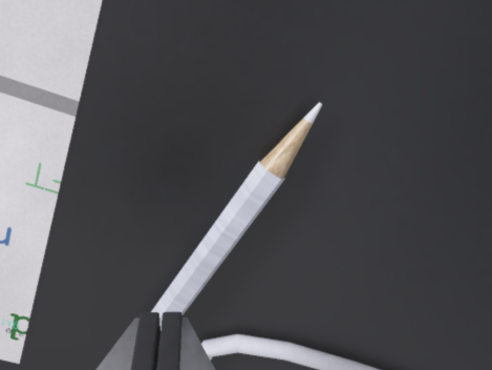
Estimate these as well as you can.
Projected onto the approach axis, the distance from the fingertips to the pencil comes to 3 cm.
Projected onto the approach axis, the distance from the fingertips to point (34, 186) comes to 4 cm.
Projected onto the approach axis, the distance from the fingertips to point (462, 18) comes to 4 cm.
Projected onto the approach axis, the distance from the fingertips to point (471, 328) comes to 4 cm.
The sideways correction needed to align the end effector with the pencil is 2 cm to the right.
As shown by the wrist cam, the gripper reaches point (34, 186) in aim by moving up.
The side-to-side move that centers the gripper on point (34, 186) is 4 cm to the left.
